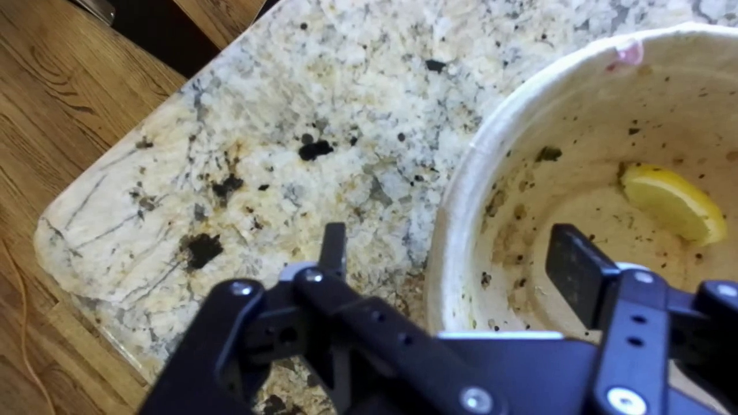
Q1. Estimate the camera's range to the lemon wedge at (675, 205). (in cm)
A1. 20.4 cm

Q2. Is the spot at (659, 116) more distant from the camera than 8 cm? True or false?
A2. True

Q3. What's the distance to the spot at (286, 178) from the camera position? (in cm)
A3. 22.1 cm

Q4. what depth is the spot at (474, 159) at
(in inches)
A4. 5.9 in

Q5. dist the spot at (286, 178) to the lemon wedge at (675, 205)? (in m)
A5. 0.192 m

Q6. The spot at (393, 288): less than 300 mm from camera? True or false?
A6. True

